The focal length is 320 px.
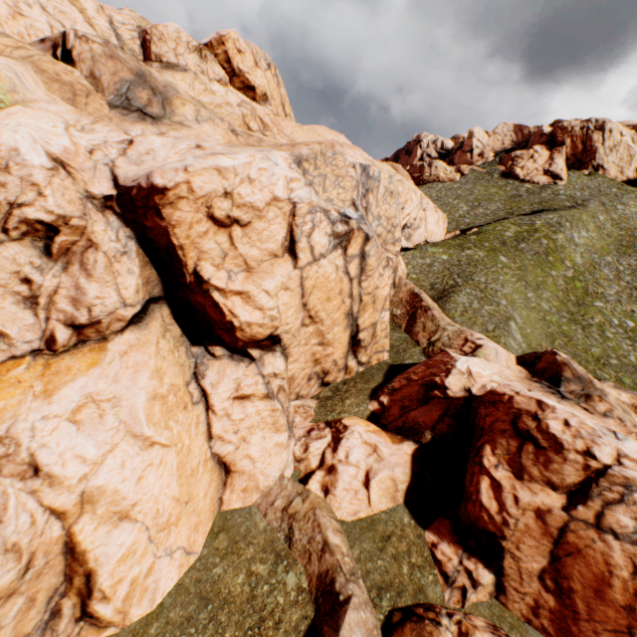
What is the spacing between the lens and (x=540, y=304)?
34875mm

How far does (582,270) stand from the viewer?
1614 inches

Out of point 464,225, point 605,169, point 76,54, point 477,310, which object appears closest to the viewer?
point 76,54

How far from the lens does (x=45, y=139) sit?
43.2 ft

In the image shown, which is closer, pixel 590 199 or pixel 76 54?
pixel 76 54

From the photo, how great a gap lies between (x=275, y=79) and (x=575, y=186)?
6346 centimetres

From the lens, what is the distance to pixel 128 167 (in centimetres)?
1591

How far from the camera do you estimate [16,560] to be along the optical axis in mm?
9531

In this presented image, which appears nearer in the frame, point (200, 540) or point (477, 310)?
point (200, 540)

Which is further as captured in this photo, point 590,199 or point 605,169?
point 605,169

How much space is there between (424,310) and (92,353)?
2487 cm

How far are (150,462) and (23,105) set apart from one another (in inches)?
705

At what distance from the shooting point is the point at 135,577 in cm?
1148

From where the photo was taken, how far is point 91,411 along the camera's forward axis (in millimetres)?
12023

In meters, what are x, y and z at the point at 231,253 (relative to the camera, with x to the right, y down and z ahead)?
(-4.14, -3.10, 15.15)

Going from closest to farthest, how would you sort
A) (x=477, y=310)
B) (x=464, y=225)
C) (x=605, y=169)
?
(x=477, y=310), (x=464, y=225), (x=605, y=169)

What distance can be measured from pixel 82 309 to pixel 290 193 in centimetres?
1099

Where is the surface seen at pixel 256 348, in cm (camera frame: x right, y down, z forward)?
(-333, 163, 1706)

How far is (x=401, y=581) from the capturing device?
13.3 metres

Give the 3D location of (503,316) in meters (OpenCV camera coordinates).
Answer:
(17.78, -0.24, 30.67)

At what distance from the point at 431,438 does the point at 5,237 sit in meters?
21.6

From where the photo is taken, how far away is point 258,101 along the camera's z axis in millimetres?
35469

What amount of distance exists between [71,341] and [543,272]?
4665 cm
